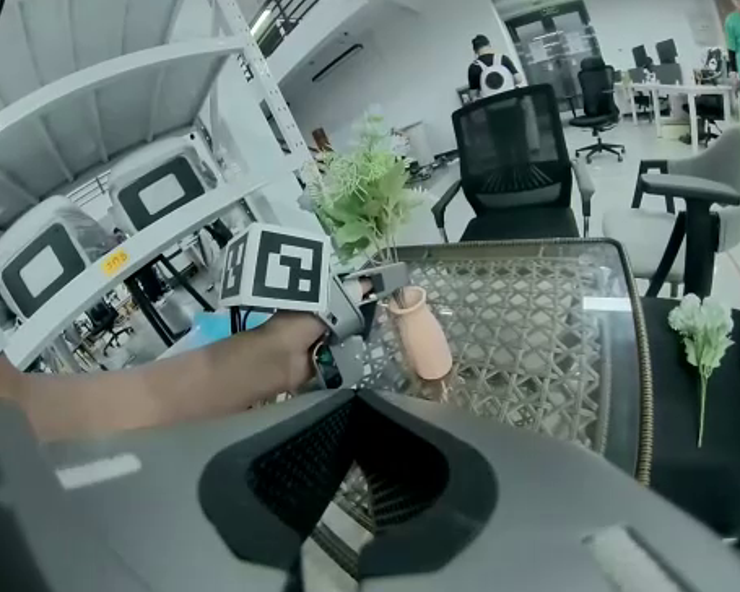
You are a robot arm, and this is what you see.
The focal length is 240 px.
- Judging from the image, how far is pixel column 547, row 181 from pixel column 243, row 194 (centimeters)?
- 115.2 centimeters or so.
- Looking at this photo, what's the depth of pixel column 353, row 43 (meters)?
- That's 2.815 meters.
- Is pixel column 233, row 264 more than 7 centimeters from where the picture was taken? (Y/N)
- Y
